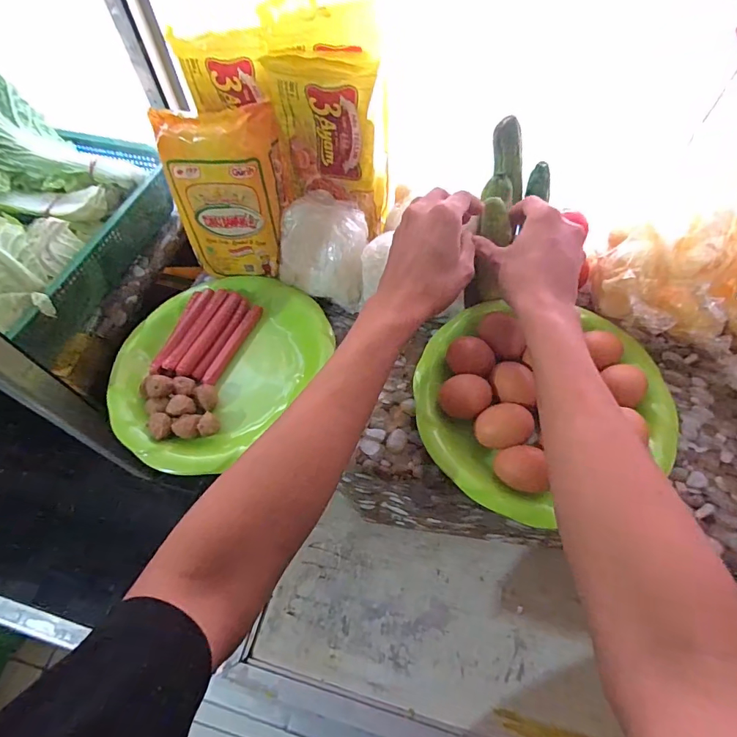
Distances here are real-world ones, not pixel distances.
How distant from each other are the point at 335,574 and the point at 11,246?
0.53 metres

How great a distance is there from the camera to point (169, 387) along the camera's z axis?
0.46 metres

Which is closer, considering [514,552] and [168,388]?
[168,388]

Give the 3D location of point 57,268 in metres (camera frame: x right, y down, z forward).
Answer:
(-0.359, -0.115, 0.512)

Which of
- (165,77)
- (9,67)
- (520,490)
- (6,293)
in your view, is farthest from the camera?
(9,67)

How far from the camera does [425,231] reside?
365 millimetres

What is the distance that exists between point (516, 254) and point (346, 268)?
0.604ft

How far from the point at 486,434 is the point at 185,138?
0.42m

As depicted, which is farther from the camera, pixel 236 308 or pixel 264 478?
pixel 236 308

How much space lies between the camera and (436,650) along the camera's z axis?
1.746 ft

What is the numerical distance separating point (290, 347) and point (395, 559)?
309mm

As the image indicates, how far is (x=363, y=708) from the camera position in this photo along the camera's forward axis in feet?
1.67

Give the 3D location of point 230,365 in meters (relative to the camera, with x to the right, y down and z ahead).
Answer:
(-0.156, -0.003, 0.501)

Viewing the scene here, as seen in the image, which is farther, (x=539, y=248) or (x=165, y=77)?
(x=165, y=77)

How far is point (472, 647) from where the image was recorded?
0.53 m

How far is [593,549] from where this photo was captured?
10.79 inches

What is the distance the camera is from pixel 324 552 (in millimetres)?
594

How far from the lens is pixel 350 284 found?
51.3cm

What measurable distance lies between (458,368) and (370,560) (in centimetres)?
30.4

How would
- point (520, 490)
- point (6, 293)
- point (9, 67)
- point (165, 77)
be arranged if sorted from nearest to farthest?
point (520, 490), point (6, 293), point (165, 77), point (9, 67)

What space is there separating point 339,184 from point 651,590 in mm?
440

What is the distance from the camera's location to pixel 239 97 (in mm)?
469

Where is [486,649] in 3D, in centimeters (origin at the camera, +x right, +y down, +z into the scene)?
(14.2, 33.7, 53.2)
